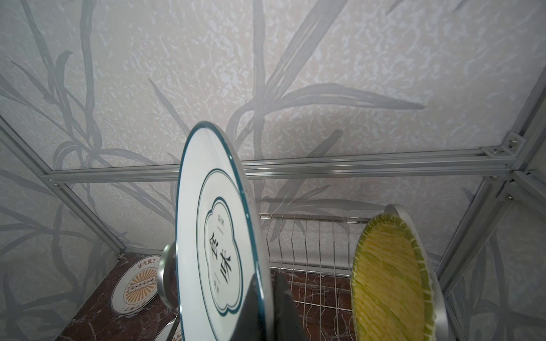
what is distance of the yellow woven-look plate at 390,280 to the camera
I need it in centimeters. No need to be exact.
24 centimeters.

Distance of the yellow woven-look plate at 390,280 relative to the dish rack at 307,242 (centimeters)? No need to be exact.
Approximately 37 centimeters.

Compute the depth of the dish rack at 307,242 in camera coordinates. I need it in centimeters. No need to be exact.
I'd estimate 60 centimeters.

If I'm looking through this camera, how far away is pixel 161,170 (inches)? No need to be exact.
Roughly 20 inches.

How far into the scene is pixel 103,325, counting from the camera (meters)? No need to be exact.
0.62 meters or so.

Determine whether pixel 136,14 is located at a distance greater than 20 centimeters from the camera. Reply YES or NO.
YES

